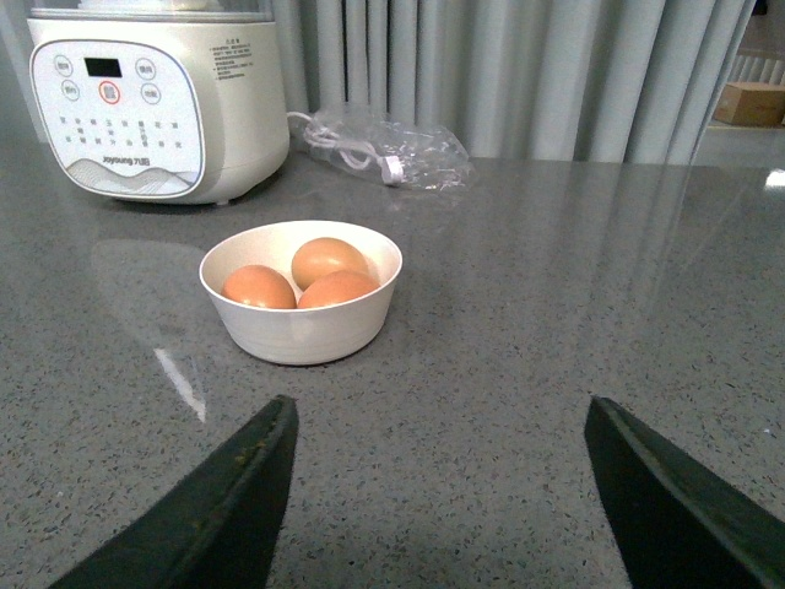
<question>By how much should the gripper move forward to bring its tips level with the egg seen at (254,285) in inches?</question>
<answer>6.6 inches.</answer>
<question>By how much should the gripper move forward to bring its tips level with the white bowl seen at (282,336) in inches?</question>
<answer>5.4 inches.</answer>
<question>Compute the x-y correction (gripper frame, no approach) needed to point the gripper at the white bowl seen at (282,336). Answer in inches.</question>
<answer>2.6 inches to the left, 3.0 inches down.</answer>
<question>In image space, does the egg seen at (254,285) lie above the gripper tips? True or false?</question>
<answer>True.</answer>
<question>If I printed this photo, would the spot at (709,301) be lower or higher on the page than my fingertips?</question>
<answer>Higher.</answer>
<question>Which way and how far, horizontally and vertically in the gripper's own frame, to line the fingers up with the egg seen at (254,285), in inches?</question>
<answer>3.4 inches to the left, 2.4 inches down.</answer>
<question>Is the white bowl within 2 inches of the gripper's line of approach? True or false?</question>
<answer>False.</answer>
